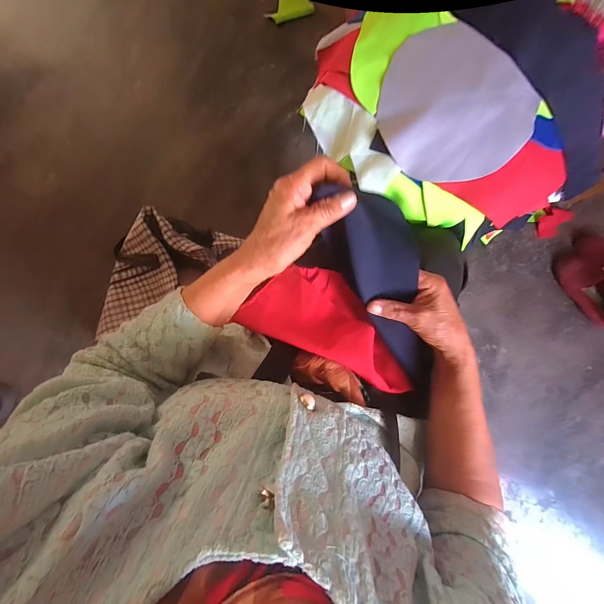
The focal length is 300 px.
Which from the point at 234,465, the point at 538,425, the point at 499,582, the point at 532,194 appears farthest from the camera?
the point at 538,425

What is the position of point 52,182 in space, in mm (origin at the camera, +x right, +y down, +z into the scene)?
(-701, -334, 829)

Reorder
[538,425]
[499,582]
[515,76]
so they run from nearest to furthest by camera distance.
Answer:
[499,582]
[515,76]
[538,425]

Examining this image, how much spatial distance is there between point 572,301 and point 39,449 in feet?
3.93

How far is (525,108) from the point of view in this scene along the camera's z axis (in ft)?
1.14

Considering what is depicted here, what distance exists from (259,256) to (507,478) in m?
1.01

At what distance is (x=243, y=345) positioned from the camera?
0.38m

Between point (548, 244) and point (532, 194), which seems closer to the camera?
point (532, 194)

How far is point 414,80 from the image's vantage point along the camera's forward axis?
35.9 centimetres

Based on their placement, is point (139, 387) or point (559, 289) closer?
point (139, 387)

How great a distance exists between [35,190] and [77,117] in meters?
0.24

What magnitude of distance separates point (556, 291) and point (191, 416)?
1072mm

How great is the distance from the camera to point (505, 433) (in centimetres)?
85.8

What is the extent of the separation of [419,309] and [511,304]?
726 millimetres

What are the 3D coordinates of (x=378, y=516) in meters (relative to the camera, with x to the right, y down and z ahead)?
(0.058, 0.163, 0.225)

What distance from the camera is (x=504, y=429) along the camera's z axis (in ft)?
2.81

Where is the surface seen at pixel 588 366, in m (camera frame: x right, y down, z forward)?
(0.859, 0.192, 0.886)

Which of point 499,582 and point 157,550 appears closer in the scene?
point 157,550

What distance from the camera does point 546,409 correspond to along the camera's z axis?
34.11 inches

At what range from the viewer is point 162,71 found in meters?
0.87

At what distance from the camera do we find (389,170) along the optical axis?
392 mm

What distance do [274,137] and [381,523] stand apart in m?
0.90

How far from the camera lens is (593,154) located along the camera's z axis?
16.69 inches
